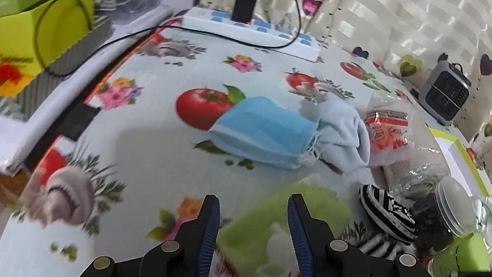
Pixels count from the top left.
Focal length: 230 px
3D dist the power strip at column 259, row 32 to the green cloth at column 255, row 245 (millimeters) ... 356
the power strip depth (millimeters) ... 380
the blue face mask measured length (millimeters) ... 89
the black-and-white striped cloth at column 392, row 217 depth (millimeters) ... 171
nearer of the green cloth at column 255, row 245 and the blue face mask ... green cloth
